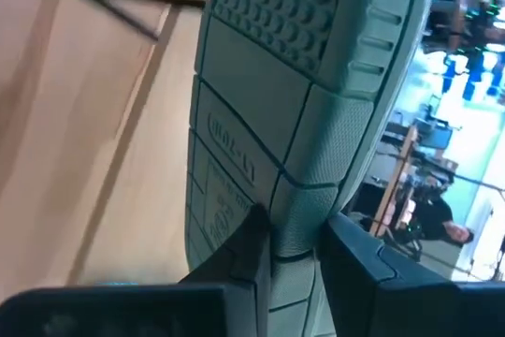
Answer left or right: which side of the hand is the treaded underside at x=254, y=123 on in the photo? Left
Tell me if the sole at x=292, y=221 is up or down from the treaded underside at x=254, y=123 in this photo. Down
